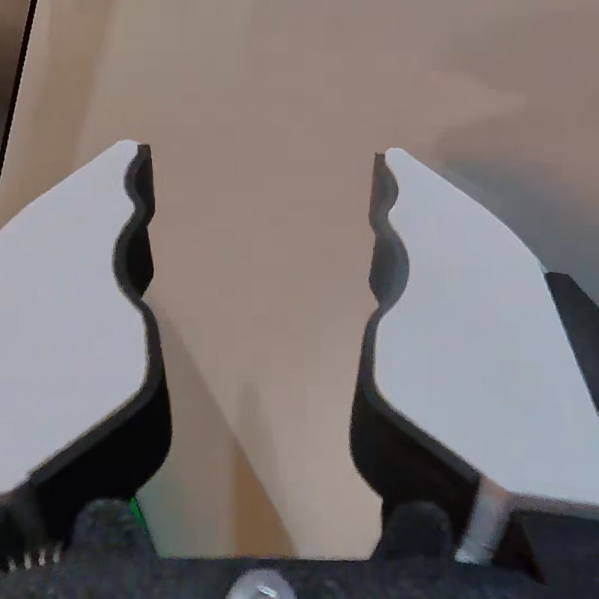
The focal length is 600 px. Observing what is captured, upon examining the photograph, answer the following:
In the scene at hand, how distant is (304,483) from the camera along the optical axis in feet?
0.631

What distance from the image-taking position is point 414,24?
0.144m

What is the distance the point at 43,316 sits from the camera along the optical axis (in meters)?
0.083

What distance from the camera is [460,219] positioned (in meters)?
0.103

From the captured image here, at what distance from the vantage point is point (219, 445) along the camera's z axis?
0.749 ft

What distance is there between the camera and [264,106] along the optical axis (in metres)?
0.194

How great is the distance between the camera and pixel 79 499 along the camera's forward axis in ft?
0.231
